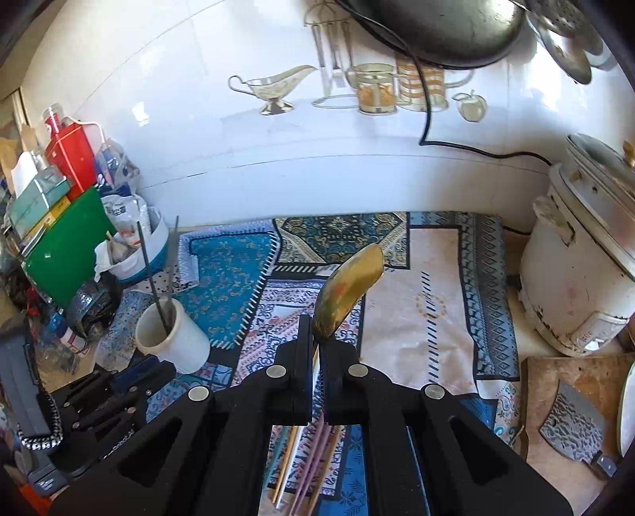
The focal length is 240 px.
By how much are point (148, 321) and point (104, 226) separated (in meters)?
0.380

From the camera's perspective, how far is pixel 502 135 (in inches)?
9.63

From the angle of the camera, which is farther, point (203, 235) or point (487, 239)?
point (203, 235)

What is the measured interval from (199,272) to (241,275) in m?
0.108

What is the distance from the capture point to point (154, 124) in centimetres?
34.6

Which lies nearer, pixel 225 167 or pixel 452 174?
pixel 452 174

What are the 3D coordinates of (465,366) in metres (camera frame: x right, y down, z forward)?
(0.207, 0.138, 0.258)

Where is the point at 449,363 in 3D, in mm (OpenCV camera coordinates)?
(185, 135, 269)

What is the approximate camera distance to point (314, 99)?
0.291m

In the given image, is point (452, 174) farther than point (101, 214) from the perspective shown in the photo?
No

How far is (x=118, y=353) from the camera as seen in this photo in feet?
1.195

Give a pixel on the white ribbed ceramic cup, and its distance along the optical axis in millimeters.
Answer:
(172, 337), 268 millimeters

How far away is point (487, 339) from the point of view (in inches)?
10.90

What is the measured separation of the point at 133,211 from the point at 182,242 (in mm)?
137

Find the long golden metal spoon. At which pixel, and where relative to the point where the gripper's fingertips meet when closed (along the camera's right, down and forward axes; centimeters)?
(349,293), offset (1.6, -2.3, -2.4)

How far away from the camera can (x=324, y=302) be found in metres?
0.108

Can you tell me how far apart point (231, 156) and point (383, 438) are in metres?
0.438

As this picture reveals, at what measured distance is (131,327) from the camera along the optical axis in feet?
1.341

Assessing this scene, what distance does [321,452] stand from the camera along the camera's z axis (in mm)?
226
